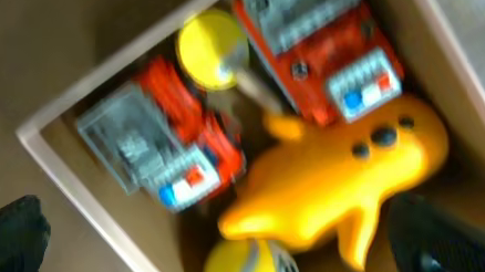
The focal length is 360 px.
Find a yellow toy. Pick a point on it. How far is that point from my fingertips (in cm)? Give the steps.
Where the fingertips would meet: pixel (217, 213), depth ≈ 9.5 cm
Yellow toy: pixel (249, 261), depth ≈ 21.2 cm
Forward = object depth − fingertip depth = 21.2 − 9.5 = 11.7 cm
Right of the fingertips ≈ 1.8 cm
Down from the fingertips ≈ 7.0 cm
Distance = √(forward² + right² + down²) = √(11.7² + 1.8² + 7.0²) = 13.8 cm
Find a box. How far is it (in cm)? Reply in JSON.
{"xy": [483, 189], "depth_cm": 20.2}
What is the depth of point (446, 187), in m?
0.22
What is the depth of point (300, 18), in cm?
18.6
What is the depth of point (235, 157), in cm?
22.6
